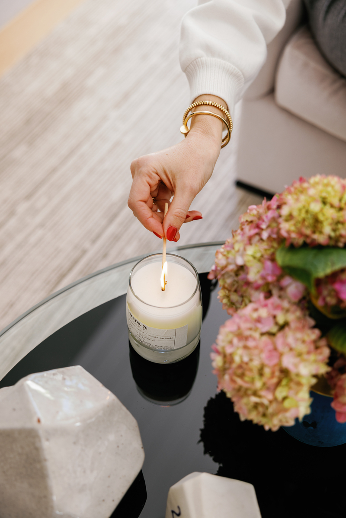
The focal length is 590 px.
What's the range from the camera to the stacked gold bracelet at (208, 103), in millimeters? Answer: 811
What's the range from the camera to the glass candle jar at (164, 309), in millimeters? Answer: 611
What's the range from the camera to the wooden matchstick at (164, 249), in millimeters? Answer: 632
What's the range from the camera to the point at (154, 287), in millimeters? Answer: 649
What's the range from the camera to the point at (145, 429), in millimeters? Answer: 673
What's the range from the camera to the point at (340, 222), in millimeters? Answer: 453
